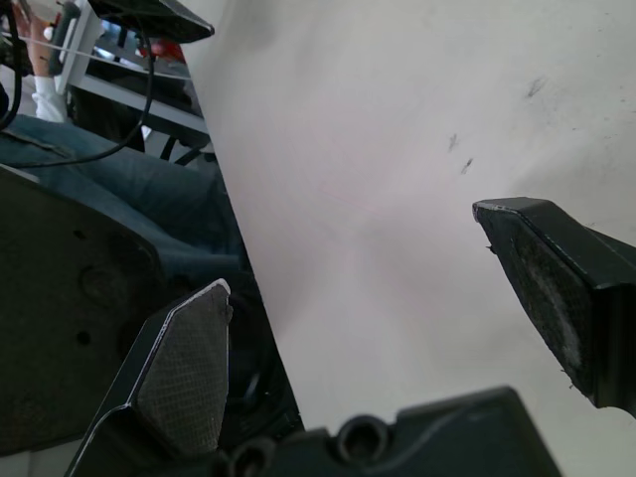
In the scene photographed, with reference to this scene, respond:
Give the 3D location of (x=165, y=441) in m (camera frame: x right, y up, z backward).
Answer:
(-0.026, -0.035, -0.065)

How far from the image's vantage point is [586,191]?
120mm

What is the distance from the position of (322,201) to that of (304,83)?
80mm

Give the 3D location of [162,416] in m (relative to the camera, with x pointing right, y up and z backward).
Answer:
(-0.027, -0.031, -0.066)

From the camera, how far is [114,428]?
0.062 meters

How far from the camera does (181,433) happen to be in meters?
0.069

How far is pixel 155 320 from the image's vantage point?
0.078 meters

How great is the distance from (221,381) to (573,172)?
0.403 feet

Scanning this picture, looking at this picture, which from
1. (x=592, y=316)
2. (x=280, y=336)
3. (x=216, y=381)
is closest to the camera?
(x=592, y=316)

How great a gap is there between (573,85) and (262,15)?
22.8 cm

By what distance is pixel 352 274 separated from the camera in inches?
6.84

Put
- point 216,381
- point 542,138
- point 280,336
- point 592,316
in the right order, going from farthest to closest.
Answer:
point 280,336 → point 542,138 → point 216,381 → point 592,316

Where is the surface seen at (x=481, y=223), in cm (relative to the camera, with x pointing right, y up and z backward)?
(4.3, 0.3, -10.2)

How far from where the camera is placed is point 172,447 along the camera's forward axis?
0.066m

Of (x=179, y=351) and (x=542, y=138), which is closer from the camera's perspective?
(x=179, y=351)

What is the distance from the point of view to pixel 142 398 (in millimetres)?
63

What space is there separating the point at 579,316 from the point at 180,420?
72 mm

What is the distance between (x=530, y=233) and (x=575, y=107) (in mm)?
83

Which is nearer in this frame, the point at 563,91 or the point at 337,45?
the point at 563,91

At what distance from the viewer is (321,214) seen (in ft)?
0.639

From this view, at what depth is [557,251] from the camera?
0.067 m

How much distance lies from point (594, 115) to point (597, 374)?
0.098m
